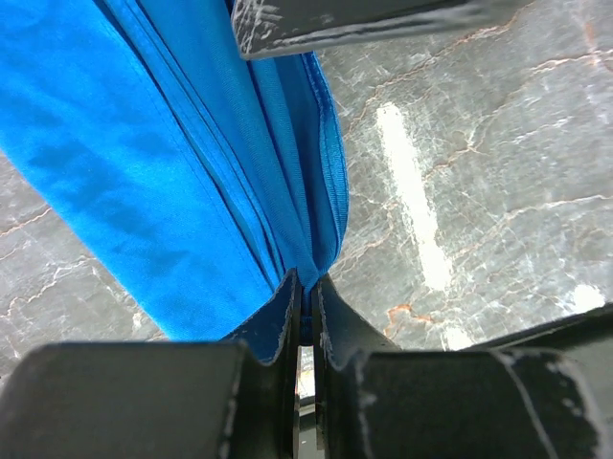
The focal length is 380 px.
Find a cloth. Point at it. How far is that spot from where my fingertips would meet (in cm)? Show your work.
Where the fingertips would meet: pixel (307, 277), depth ~ 14.9 cm
Cloth: pixel (188, 158), depth ~ 18.2 cm
Ahead = object depth - fingertip depth = 18.2 - 14.9 = 3.3 cm
Right of the fingertips ~ -5.9 cm
Down from the fingertips ~ -5.4 cm
Total distance = sqrt(ahead**2 + right**2 + down**2) = sqrt(3.3**2 + (-5.9)**2 + (-5.4)**2) = 8.7 cm
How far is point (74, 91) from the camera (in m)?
0.175
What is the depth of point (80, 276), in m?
0.209
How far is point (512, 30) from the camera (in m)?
0.175
